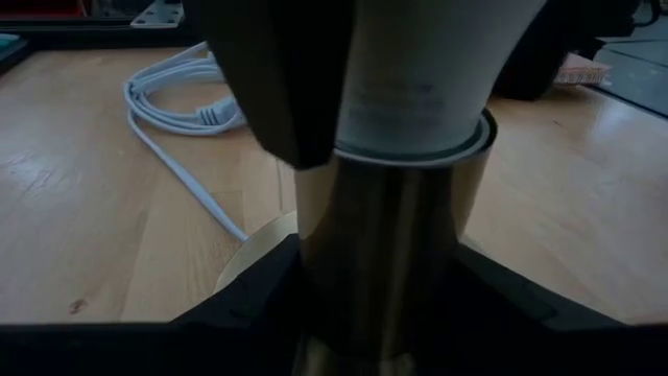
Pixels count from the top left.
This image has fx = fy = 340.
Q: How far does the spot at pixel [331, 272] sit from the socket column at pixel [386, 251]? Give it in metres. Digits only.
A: 0.014
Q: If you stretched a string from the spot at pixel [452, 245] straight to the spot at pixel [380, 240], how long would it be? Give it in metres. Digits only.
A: 0.020
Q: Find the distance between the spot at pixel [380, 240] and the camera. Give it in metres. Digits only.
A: 0.068
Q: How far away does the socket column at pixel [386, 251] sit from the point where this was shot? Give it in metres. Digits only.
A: 0.069
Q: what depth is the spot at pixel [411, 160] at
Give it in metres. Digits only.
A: 0.062
